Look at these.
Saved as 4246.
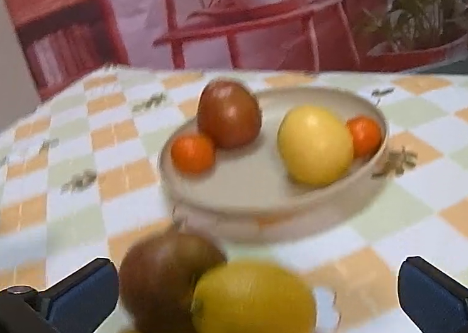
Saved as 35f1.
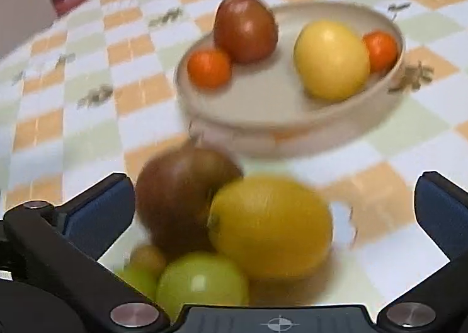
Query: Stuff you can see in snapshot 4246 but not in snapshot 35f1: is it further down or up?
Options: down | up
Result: up
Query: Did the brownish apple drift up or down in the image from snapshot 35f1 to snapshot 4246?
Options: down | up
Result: down
